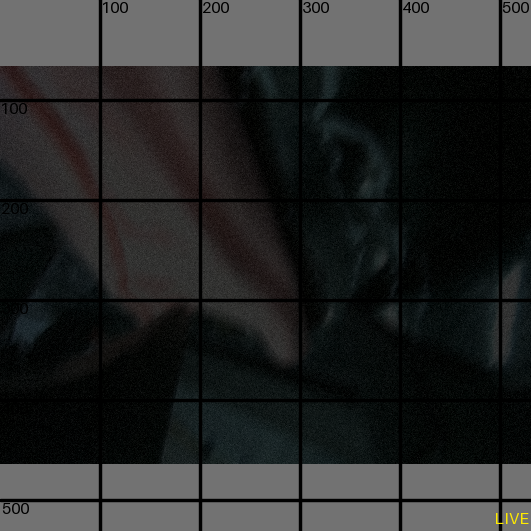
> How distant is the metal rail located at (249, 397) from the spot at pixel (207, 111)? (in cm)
28.4 cm.
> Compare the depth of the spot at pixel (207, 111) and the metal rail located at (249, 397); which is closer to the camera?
The spot at pixel (207, 111).
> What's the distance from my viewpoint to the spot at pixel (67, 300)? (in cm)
47.0 cm.
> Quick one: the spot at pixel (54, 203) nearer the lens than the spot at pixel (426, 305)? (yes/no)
No.
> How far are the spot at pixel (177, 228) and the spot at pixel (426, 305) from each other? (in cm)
11.6 cm.
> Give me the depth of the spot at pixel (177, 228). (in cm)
16.0 cm.
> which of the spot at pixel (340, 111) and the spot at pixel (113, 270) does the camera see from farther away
The spot at pixel (113, 270).
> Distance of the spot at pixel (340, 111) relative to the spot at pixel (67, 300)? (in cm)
50.1 cm.
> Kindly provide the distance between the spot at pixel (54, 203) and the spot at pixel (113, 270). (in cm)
6.8 cm.
